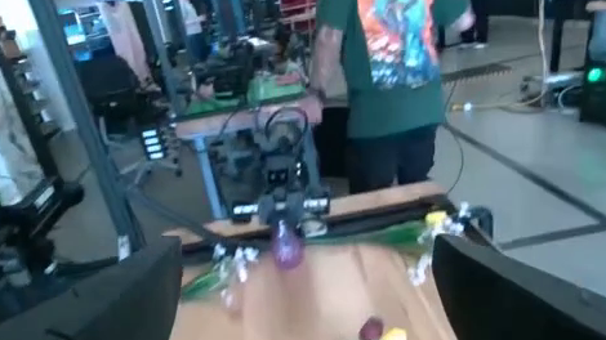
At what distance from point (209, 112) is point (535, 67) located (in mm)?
4113

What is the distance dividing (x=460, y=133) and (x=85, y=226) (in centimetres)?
323.6

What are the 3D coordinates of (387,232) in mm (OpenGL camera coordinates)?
(185, -140, -945)

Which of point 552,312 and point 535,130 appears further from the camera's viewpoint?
point 535,130

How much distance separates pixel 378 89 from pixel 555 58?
129.16 inches

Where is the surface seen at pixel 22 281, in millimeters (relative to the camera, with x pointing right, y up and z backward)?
(-608, -242, -837)

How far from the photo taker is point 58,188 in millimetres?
1098

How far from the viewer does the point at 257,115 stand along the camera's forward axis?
7.055 ft

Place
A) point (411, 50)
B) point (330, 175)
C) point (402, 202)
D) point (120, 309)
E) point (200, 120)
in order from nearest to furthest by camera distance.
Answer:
point (120, 309) → point (402, 202) → point (411, 50) → point (200, 120) → point (330, 175)

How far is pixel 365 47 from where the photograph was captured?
1513mm

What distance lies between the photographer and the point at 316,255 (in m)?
0.929

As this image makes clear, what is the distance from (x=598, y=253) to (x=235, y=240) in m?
1.864

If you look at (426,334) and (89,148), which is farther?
(89,148)

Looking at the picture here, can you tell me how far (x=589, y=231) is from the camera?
7.212 feet

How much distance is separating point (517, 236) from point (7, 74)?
12.613 ft

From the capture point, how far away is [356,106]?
161.6 cm

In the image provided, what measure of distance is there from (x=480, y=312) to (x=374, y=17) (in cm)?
150.9

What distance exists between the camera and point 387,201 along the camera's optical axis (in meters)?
1.081

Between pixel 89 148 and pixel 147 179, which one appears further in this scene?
pixel 147 179

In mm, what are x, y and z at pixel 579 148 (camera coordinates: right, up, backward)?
(1891, 142, -3055)

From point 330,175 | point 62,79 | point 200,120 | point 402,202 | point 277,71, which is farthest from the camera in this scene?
point 330,175

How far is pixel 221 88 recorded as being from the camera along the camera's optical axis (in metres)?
2.401

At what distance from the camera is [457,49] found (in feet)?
20.728
